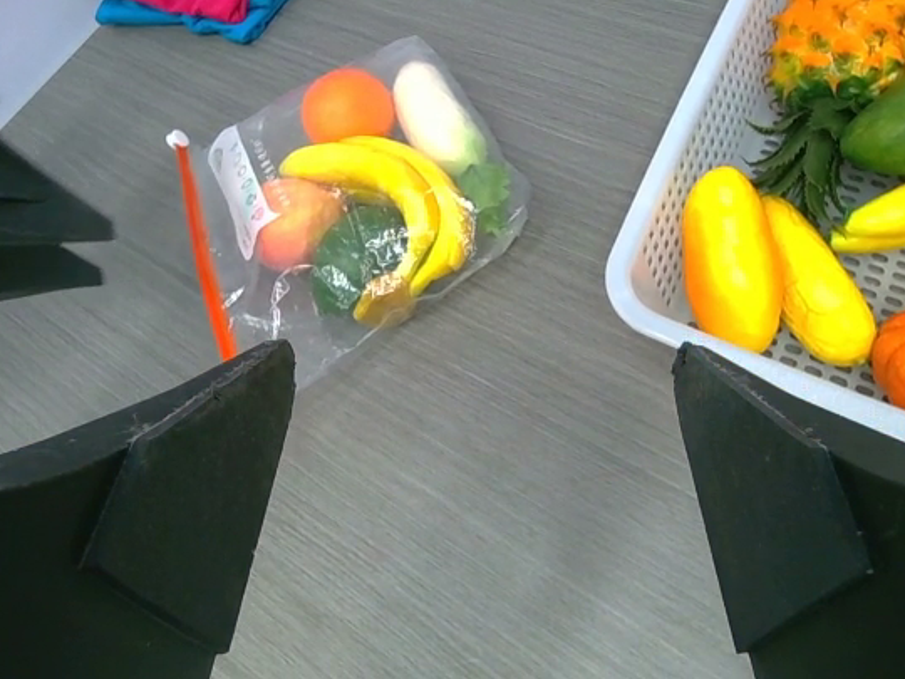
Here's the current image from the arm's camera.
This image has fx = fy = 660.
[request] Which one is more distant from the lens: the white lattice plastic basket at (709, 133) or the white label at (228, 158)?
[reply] The white label sits farther back.
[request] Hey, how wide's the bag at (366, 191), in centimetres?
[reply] About 24.0 cm, judging by the image.
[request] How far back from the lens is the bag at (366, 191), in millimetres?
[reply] Somewhere near 492 mm.
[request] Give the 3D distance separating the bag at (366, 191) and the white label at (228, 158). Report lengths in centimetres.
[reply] About 12.8 cm.
